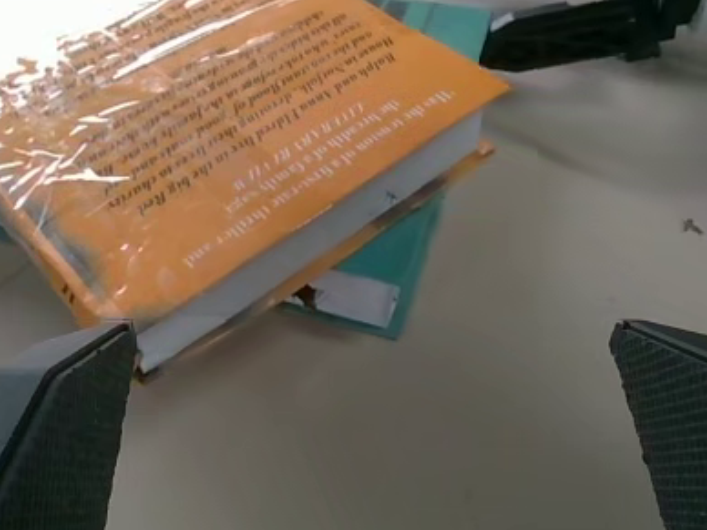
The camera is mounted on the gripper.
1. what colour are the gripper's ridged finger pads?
dark grey to black
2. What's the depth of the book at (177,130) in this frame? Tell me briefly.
24.4 centimetres, roughly.
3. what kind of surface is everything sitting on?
A plain, pale greyish-beige flat surface.
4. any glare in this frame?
Yes, there are bright reflections on the glossy plastic cover at the upper left.
